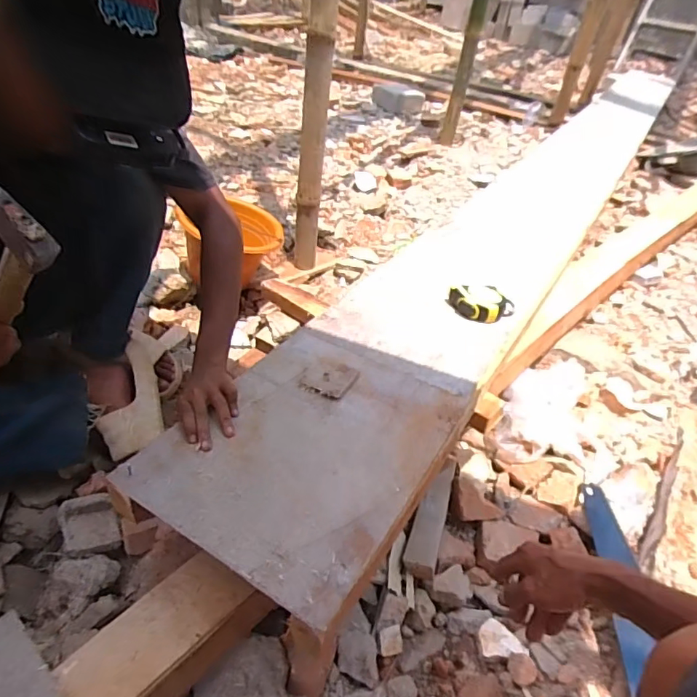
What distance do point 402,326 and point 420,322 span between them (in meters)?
0.039

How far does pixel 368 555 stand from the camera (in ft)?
1.885

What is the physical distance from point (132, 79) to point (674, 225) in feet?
5.619

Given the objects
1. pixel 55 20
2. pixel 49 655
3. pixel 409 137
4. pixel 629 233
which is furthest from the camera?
pixel 409 137

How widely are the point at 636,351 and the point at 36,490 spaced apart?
131.0cm

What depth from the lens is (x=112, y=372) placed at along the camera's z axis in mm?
933

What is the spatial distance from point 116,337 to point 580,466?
0.932 m

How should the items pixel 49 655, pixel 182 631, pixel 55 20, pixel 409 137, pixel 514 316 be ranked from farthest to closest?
pixel 409 137 → pixel 514 316 → pixel 49 655 → pixel 182 631 → pixel 55 20

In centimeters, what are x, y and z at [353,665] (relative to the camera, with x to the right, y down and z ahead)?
(0.8, 44.9, 72.0)

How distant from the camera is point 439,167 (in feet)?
6.862

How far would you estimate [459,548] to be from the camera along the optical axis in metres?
0.880

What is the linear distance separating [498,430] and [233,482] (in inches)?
23.14

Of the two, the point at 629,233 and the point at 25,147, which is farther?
the point at 629,233

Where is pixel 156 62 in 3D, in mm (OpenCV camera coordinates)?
(-209, -312, 554)

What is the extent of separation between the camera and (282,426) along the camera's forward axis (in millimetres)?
719

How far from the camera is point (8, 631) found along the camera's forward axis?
0.632 meters

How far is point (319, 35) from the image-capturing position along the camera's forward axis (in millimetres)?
1059

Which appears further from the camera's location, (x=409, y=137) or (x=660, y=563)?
(x=409, y=137)

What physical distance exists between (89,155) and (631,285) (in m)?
1.422

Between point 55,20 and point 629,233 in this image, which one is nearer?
point 55,20

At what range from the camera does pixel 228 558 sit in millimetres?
565

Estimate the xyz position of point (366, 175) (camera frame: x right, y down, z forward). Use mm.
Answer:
(68, -656, 1926)

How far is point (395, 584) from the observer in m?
0.794
